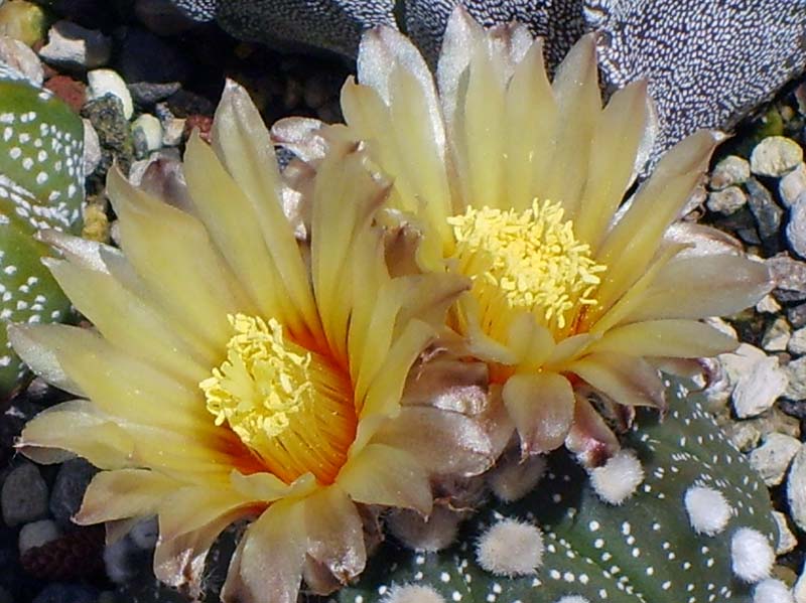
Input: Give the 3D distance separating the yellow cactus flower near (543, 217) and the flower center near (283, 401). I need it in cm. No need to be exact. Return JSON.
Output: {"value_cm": 3}
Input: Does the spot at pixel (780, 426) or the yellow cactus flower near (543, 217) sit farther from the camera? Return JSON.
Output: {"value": "spot at pixel (780, 426)"}
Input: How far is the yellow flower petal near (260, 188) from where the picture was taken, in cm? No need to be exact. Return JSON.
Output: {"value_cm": 19}
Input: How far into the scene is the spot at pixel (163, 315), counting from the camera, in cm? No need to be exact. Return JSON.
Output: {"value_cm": 19}
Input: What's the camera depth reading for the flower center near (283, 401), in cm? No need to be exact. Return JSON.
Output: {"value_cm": 19}
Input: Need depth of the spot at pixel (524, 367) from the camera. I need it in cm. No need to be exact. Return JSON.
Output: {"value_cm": 18}
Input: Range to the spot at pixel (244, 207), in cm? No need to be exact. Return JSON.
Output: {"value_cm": 19}
